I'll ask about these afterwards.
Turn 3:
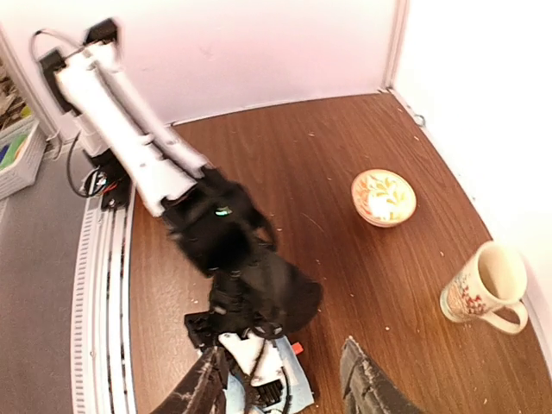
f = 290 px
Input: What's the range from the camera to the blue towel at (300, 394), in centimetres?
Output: 35.0
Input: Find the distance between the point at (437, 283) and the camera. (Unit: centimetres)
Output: 44.5
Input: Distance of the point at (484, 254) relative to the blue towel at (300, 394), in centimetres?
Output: 32.6
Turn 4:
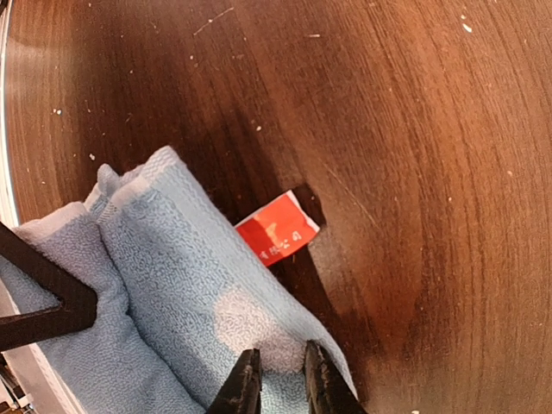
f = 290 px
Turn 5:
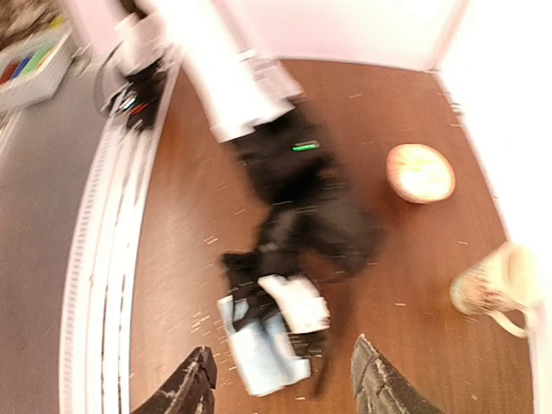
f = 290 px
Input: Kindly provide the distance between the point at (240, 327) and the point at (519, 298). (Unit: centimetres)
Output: 39.9
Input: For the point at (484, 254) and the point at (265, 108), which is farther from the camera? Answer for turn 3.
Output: point at (265, 108)
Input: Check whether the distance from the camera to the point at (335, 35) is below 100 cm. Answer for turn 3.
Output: Yep
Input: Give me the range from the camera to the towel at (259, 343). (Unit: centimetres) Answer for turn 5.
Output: 35.2
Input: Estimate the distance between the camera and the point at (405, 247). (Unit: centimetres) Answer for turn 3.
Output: 48.9
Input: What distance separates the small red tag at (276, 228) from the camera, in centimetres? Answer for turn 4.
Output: 8.5
